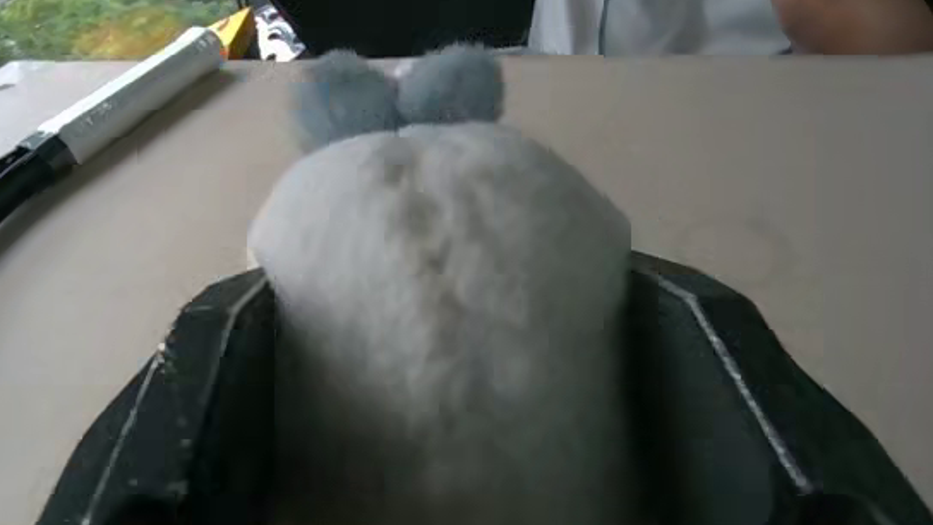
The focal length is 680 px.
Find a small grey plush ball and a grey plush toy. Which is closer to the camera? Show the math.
Small grey plush ball: pixel (455, 84), depth ≈ 10.2 cm
Grey plush toy: pixel (462, 513), depth ≈ 7.1 cm
Comparison: 7.1 < 10.2
Answer: grey plush toy
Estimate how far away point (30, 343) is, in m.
0.288
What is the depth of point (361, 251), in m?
0.077
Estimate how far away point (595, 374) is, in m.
0.076
